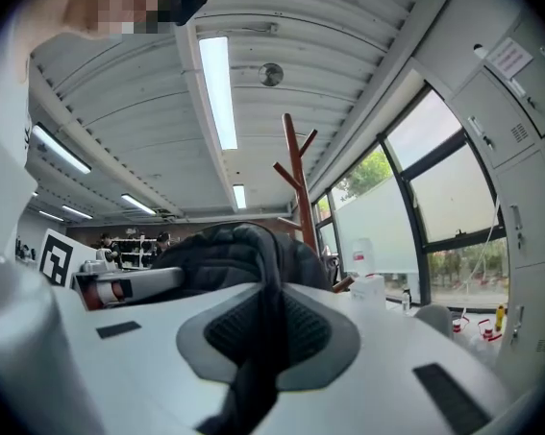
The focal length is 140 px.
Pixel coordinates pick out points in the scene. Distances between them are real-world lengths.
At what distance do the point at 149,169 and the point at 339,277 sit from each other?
14.886ft

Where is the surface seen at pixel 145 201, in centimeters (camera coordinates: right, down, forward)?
(-341.8, -40.2, 317.7)

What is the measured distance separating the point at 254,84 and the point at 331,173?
205.1 cm

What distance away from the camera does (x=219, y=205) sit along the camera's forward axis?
4224mm

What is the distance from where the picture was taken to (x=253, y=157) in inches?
96.59

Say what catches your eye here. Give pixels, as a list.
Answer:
- bag (224, 252)

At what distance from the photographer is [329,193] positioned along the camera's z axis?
327.0 cm

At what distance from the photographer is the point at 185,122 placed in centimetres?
153.0

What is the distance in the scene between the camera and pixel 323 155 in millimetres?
2532

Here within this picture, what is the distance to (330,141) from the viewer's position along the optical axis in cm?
220.8

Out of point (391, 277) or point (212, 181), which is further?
point (212, 181)

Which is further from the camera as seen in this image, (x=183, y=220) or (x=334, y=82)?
(x=183, y=220)

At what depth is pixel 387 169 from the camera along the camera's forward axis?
1.673m

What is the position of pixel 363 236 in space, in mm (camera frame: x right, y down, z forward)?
(1607, 353, 2308)

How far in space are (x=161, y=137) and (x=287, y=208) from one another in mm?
3844

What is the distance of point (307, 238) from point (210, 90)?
4.581ft

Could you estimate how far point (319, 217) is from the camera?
4.039 meters

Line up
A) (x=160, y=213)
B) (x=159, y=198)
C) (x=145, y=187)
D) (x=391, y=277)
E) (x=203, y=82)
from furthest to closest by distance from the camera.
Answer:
(x=160, y=213) → (x=159, y=198) → (x=145, y=187) → (x=391, y=277) → (x=203, y=82)
